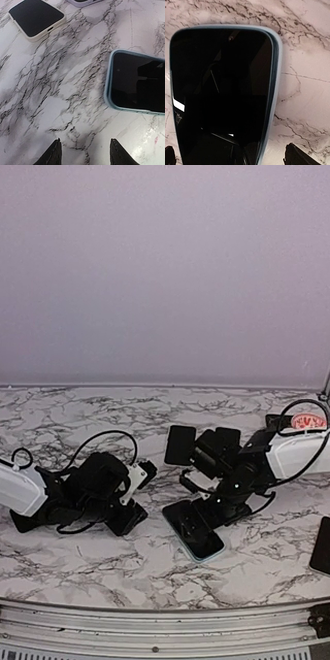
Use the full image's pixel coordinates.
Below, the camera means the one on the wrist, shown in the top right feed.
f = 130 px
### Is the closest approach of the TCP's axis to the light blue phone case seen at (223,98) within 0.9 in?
No

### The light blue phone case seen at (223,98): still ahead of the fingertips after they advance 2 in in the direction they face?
No

